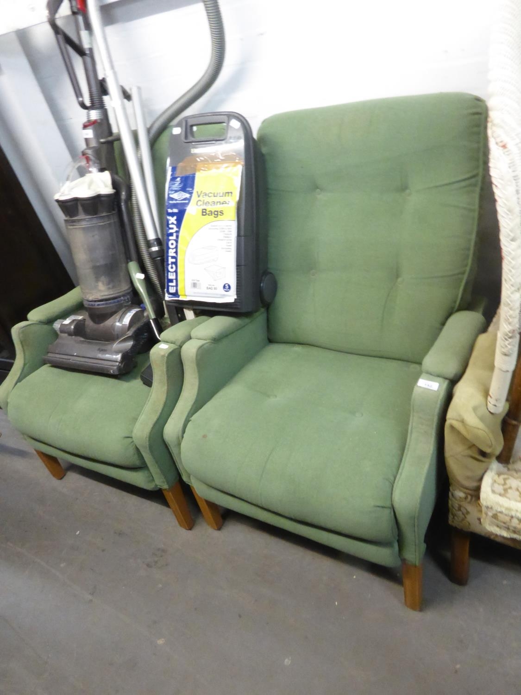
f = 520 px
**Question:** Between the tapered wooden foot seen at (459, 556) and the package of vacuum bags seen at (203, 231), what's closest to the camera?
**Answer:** tapered wooden foot

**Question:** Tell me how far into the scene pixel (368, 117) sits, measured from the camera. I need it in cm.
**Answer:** 115.4

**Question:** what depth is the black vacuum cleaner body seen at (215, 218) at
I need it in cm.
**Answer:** 121.7

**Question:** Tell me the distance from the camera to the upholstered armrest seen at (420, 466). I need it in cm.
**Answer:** 90.9

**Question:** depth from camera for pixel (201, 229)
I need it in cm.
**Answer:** 124.1

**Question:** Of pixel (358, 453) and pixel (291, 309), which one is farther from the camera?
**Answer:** pixel (291, 309)

